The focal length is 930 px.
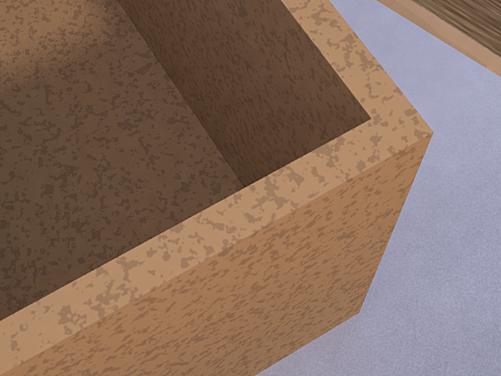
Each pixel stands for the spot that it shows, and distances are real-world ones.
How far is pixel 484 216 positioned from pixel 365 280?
0.225 ft

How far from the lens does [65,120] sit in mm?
328

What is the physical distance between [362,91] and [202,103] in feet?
0.399

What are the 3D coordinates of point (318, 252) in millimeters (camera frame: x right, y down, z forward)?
(16, 15, 221)

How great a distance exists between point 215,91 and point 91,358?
0.122 m

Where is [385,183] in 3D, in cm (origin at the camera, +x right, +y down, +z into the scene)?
(3.0, -0.1, 20.6)

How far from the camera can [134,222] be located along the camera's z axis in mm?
312

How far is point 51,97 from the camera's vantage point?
0.332 meters

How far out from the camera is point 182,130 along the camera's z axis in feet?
1.075

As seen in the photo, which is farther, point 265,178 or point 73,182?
point 73,182

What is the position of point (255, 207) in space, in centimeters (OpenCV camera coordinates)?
(0.1, 0.4, 18.7)

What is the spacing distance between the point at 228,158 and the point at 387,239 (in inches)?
3.45

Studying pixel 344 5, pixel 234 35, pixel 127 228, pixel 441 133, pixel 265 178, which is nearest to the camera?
pixel 265 178

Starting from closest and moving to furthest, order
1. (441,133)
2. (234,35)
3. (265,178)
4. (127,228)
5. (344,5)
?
(265,178) < (234,35) < (127,228) < (441,133) < (344,5)

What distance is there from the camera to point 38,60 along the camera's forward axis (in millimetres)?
339

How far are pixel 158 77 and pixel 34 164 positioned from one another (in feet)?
0.178

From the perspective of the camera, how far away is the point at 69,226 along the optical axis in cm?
31.1

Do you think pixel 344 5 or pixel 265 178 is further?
pixel 344 5

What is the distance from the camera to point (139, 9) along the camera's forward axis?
12.90 inches

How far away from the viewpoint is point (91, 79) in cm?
33.6

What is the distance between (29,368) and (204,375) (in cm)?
8.8

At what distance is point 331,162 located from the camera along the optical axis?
19.2 cm

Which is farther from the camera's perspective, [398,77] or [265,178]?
[398,77]
